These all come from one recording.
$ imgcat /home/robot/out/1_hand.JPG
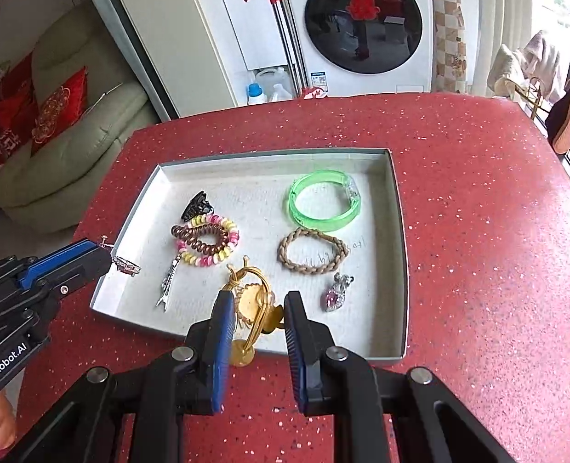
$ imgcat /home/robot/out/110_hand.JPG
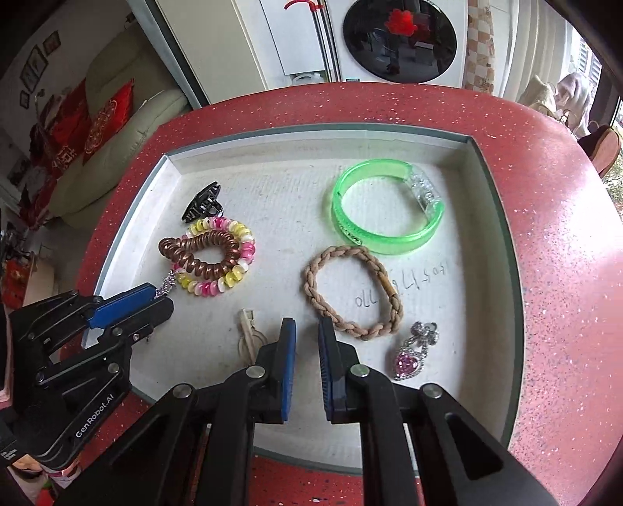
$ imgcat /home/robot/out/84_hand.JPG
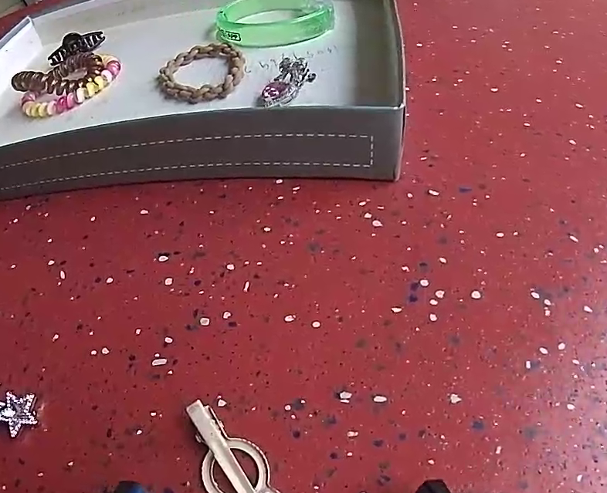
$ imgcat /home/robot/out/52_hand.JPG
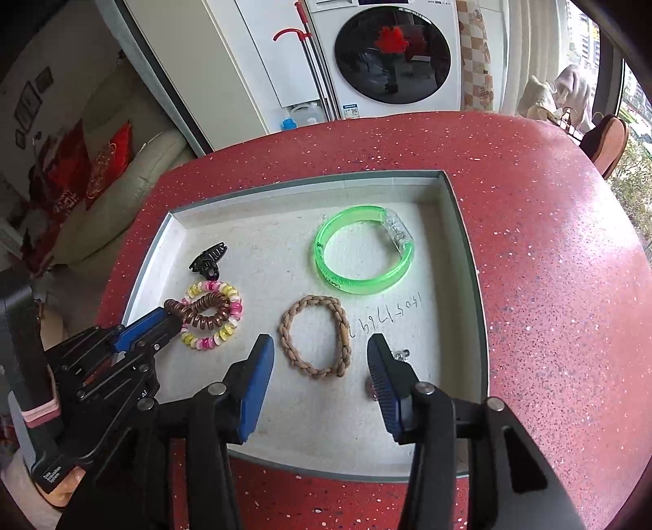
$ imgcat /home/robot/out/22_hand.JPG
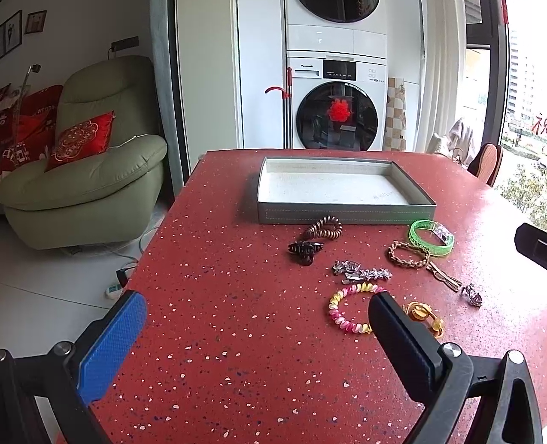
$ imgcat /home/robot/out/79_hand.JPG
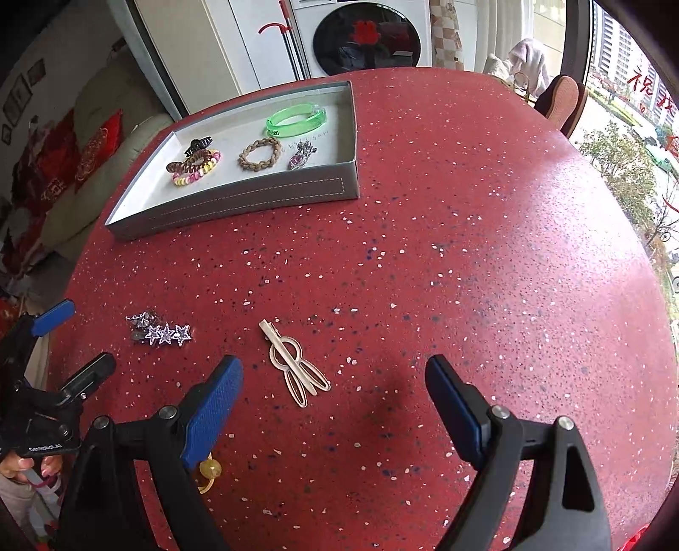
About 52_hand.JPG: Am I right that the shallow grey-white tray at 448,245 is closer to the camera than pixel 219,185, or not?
Yes
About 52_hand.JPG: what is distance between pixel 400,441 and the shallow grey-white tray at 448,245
149 mm
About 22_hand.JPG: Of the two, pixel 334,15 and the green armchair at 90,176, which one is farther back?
Pixel 334,15
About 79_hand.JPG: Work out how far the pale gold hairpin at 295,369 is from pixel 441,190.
173 mm
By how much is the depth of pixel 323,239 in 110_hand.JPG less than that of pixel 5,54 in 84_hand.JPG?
156 mm
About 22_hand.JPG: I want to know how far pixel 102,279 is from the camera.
1019 mm
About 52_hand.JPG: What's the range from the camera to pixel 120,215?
706 mm
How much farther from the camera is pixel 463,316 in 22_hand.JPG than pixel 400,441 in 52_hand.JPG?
165 mm
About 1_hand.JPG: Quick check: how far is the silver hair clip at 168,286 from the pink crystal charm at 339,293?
168 mm
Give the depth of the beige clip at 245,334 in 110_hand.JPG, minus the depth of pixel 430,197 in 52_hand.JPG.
-57 mm
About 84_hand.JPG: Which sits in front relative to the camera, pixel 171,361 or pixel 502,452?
Pixel 502,452
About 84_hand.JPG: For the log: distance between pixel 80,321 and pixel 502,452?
153 mm
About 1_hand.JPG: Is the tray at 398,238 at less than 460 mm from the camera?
Yes
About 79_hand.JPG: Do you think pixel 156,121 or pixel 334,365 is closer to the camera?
Pixel 334,365
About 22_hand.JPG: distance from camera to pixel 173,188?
1361 mm
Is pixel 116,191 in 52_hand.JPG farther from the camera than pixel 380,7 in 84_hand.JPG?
Yes
